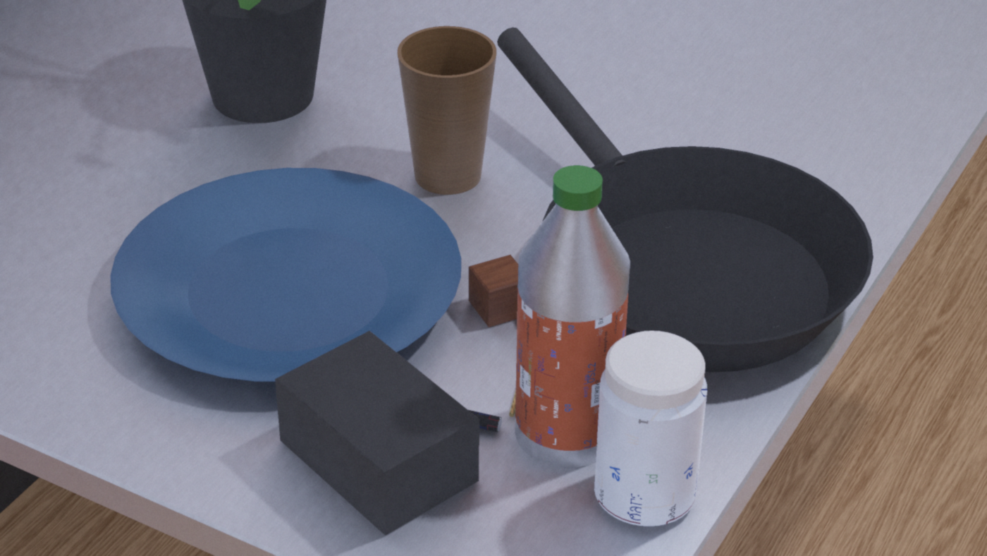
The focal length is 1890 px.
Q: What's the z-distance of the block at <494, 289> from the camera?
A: 1.34 m
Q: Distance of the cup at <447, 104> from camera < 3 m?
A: yes
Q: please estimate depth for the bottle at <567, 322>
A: 1.17 m
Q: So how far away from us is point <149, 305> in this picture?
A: 1.35 m
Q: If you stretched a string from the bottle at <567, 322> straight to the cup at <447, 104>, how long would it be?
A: 0.31 m
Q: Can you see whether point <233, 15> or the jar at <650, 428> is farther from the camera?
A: point <233, 15>
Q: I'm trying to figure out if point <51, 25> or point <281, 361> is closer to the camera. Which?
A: point <281, 361>
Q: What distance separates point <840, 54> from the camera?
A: 1.66 m
